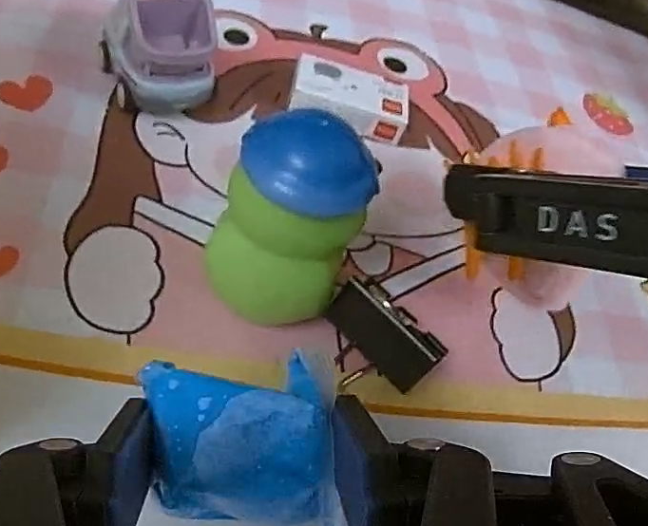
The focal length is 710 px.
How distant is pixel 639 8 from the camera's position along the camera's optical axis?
0.548 metres

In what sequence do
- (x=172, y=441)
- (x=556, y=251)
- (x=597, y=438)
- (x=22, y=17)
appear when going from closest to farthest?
(x=172, y=441), (x=556, y=251), (x=597, y=438), (x=22, y=17)

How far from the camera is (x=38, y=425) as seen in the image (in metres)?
0.196

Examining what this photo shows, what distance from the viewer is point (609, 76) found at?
0.449 m

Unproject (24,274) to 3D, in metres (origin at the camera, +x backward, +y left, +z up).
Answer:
(-0.225, 0.101, -0.004)

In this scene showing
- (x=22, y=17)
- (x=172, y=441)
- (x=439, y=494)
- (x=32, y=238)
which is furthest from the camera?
(x=22, y=17)

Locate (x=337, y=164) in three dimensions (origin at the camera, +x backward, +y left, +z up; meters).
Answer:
(-0.200, -0.004, 0.028)

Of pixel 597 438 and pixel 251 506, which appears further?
pixel 597 438

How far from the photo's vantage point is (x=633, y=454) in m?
0.257

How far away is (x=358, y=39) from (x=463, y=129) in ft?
0.259

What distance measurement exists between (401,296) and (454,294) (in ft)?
0.078

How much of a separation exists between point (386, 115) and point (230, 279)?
12.5cm

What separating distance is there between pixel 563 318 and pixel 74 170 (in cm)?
20.9

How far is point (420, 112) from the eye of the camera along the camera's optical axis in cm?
34.8

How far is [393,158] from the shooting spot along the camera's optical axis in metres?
0.319

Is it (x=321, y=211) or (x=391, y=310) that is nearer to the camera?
(x=321, y=211)

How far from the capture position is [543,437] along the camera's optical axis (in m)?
0.249

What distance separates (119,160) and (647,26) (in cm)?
48.6

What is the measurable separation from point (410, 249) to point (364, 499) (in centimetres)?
19.2

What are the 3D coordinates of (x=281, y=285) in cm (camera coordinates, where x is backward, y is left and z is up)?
(-22.4, 1.3, -0.7)

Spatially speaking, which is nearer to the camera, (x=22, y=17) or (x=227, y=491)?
(x=227, y=491)

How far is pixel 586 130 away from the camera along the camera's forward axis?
392 mm

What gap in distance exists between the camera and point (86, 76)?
0.294 m
